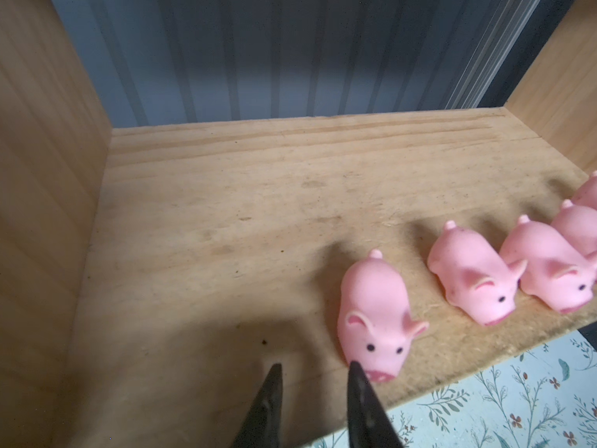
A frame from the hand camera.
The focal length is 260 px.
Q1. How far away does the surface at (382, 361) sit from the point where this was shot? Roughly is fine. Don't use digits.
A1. Ten centimetres

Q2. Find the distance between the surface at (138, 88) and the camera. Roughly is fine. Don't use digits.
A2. Thirty-one centimetres

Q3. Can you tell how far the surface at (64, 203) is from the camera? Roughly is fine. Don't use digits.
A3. Twelve centimetres

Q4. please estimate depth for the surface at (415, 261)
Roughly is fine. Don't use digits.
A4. Fifteen centimetres

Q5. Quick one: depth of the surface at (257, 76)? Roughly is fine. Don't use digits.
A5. Thirty-four centimetres

